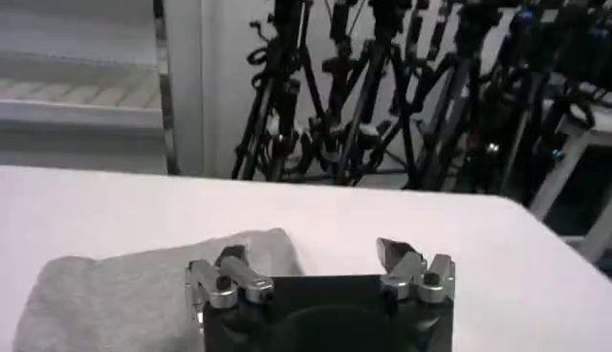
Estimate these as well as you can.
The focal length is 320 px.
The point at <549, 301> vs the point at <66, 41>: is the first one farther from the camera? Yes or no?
no
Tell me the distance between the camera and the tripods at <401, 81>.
around 37.1 inches
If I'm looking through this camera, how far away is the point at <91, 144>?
around 38.5 inches
